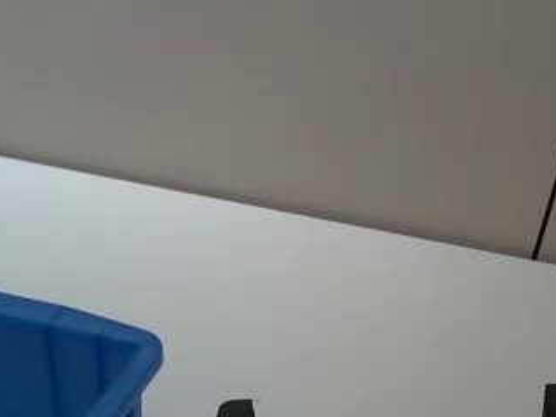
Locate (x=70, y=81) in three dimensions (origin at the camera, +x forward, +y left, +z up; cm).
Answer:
(58.0, 16.3, 10.1)

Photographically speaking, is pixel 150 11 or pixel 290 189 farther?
pixel 290 189

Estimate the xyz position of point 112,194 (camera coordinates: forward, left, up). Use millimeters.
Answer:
(572, 130, 11)

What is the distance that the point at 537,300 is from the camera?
0.486 m

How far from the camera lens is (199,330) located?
17.01 inches

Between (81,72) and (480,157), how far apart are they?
322 millimetres

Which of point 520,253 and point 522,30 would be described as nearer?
point 522,30

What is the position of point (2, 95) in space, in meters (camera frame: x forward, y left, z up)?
(0.601, 0.222, 0.092)

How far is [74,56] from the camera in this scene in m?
0.570

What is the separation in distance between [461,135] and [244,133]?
0.171 metres

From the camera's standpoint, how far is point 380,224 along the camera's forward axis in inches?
22.34

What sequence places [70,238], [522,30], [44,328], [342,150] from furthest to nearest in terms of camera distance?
[342,150], [70,238], [522,30], [44,328]

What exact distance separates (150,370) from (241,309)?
0.523ft

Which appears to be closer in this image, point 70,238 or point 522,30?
point 522,30

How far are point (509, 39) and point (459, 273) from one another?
0.577 ft

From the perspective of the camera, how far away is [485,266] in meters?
0.524

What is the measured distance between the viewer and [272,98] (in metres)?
0.542

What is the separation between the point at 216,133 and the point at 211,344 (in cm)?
20.5

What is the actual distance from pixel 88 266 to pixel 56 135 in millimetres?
166

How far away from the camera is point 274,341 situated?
1.402 feet

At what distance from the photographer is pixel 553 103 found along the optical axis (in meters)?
0.487

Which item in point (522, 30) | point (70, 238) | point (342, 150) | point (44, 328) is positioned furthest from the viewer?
point (342, 150)

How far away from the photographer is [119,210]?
551 millimetres
